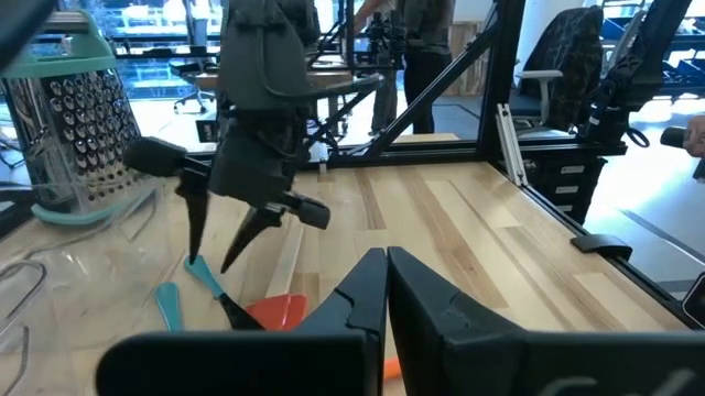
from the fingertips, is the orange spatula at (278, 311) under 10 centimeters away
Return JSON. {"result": false}
